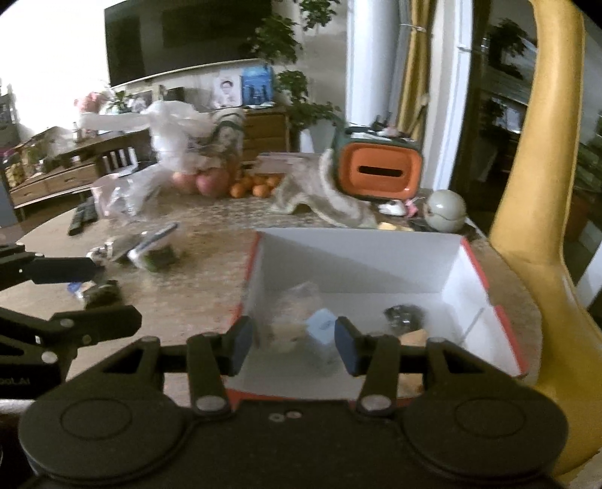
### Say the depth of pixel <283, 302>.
Roughly 308 mm.

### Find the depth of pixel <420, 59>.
Roughly 1131 mm.

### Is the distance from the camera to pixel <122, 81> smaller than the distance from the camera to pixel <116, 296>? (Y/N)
N.

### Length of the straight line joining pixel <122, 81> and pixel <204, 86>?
Roughly 639 mm.

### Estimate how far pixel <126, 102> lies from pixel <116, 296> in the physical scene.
Roughly 1858 mm.

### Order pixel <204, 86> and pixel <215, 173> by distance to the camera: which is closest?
Pixel <215, 173>.

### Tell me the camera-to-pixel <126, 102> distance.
Roughly 1505 mm.

